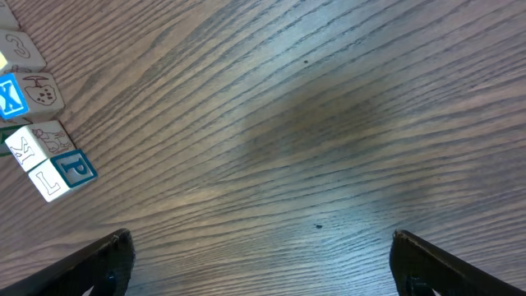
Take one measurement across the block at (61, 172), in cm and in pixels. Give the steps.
Physical size: about 3.2 cm
Edge pixels: (52, 157), (73, 192)
Size in pixels = sqrt((73 - 52)^2 + (192 - 157)^2) = 41 px
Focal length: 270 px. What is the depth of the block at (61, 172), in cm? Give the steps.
Depth = focal length * physical size / size in pixels = 270 * 3.2 / 41 = 21.1 cm
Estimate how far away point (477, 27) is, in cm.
15.1
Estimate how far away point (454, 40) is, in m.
0.155
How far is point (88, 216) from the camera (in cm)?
25.6
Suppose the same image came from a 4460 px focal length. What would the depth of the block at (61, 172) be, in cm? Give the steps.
Depth = focal length * physical size / size in pixels = 4460 * 3.2 / 41 = 348.1 cm
